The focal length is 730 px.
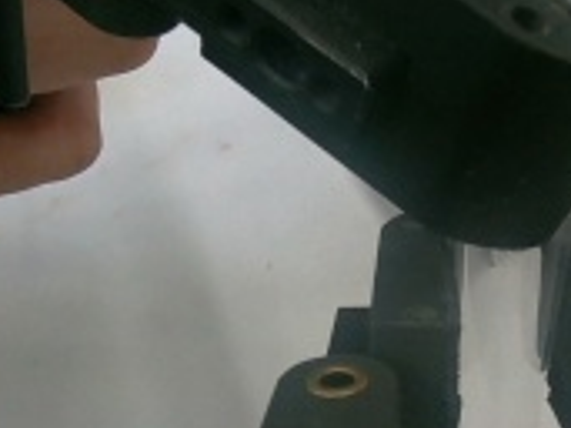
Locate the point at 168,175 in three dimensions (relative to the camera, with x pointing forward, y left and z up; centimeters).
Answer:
(30.3, 4.3, 1.4)

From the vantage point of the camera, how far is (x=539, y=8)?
2.64 inches

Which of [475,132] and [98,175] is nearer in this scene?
[475,132]

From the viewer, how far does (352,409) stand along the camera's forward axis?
0.223 feet

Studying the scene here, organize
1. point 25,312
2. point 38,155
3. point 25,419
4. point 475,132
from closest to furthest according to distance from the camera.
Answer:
point 475,132 < point 38,155 < point 25,419 < point 25,312

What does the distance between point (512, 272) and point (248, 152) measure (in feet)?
0.748

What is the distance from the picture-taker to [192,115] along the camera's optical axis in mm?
328

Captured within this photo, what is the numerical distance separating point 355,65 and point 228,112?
0.258 meters

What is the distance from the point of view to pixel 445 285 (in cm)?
8.3

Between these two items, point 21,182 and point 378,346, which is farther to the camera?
point 21,182

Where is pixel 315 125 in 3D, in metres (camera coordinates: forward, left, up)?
(0.078, -0.003, 0.009)

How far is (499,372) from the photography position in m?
0.089

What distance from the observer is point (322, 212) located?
274 mm

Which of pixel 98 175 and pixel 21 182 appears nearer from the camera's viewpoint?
pixel 21 182

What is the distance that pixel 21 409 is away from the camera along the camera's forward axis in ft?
0.787

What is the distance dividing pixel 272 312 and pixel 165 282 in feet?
0.137

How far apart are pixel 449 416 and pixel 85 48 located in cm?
10.0

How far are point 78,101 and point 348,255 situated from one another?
0.118 meters

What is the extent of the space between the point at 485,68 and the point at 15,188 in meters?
0.119

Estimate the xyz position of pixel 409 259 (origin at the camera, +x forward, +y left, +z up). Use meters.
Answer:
(0.090, -0.016, -0.006)

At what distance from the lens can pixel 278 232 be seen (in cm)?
27.1

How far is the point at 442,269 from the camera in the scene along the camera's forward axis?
0.087 metres

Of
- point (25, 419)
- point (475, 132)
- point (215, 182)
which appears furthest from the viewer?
point (215, 182)
